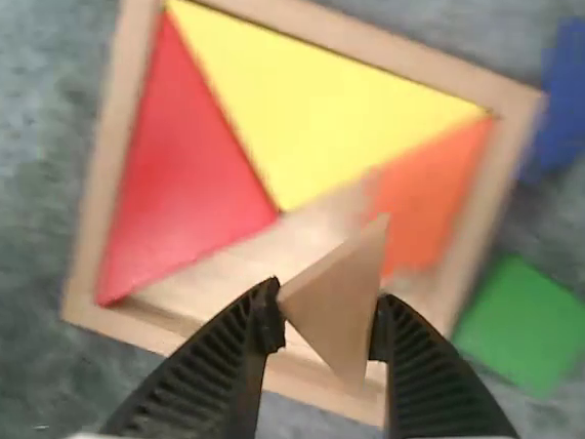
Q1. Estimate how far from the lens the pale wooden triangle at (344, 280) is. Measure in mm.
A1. 111

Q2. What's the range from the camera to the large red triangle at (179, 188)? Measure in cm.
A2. 15.3

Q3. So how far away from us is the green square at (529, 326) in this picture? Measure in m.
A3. 0.160

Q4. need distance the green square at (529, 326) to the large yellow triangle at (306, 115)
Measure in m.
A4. 0.103

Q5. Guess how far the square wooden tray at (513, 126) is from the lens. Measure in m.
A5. 0.140

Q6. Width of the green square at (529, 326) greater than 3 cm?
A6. yes

